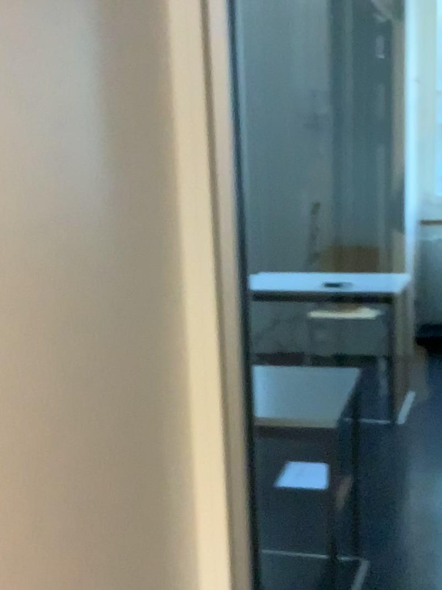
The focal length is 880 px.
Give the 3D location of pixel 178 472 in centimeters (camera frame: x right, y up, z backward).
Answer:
(-8, -33, -166)

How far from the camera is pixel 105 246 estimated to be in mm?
1326

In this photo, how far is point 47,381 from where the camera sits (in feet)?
3.79

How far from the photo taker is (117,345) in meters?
1.37

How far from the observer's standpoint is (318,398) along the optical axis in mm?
3021

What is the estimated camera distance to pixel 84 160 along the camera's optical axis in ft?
4.12

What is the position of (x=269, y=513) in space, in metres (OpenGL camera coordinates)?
(0.20, -0.90, -3.64)

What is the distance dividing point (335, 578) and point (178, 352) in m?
1.79

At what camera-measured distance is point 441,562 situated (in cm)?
319

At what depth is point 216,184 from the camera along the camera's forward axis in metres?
1.62

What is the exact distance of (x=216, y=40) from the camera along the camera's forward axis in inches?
62.1

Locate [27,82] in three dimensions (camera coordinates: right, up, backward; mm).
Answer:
(-235, 259, -1100)

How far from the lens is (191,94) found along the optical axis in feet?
5.19
